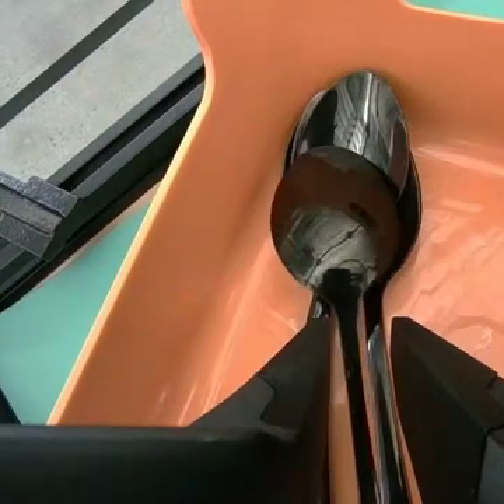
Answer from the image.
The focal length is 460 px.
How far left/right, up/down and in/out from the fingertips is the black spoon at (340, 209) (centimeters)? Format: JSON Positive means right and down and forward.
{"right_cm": -0.4, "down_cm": -2.5, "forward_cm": 2.3}
